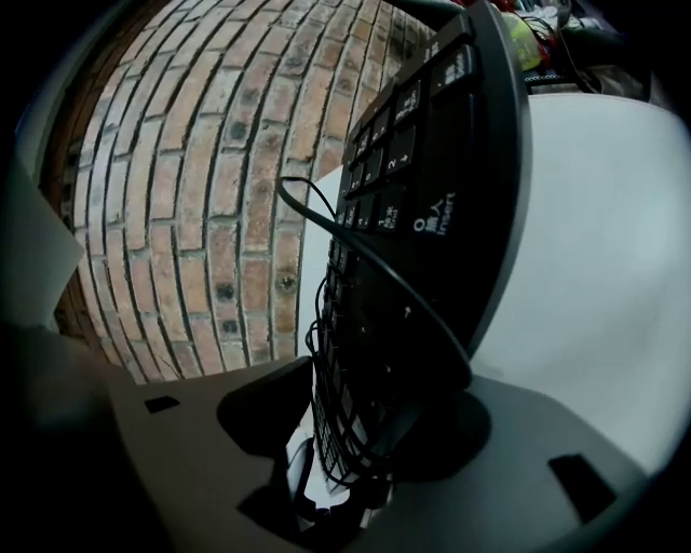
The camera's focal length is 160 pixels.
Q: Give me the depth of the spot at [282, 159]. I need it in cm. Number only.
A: 27.6
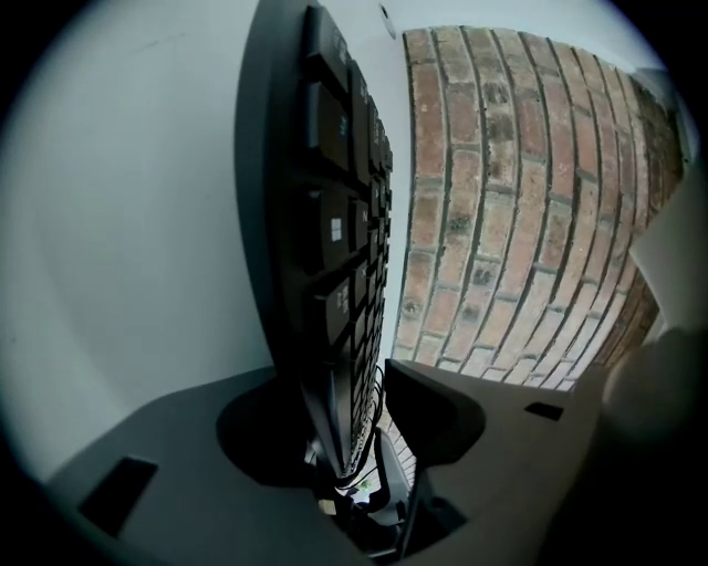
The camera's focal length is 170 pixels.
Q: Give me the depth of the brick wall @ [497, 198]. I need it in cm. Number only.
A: 22.9
